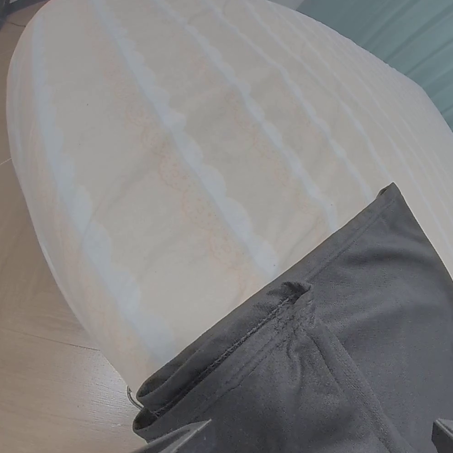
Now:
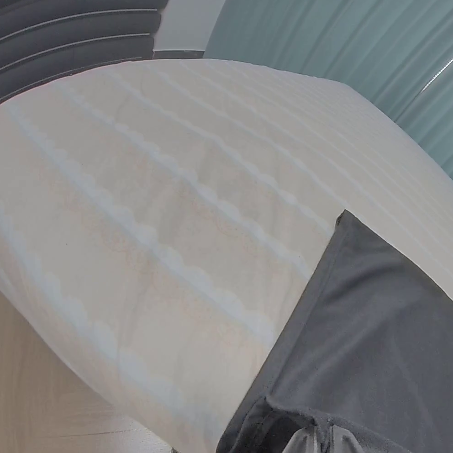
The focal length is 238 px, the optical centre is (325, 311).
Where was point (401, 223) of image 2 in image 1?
[441, 226]
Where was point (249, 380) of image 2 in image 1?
[226, 312]
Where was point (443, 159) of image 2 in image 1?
out of view
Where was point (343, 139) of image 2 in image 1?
[406, 128]
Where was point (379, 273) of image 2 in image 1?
[409, 260]
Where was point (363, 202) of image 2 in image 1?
[410, 189]
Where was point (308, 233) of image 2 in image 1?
[347, 188]
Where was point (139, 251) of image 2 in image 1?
[159, 132]
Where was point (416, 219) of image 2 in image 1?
out of view
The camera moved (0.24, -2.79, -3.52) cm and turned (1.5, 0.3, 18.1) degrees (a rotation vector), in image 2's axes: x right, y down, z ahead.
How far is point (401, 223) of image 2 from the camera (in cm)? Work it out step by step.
In image 1: (441, 226)
Lens distortion: too large to triangulate
Estimated depth ≈ 39.5 cm
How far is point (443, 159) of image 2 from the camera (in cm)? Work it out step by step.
In image 1: out of view, so can't triangulate
Estimated depth ≈ 131.9 cm
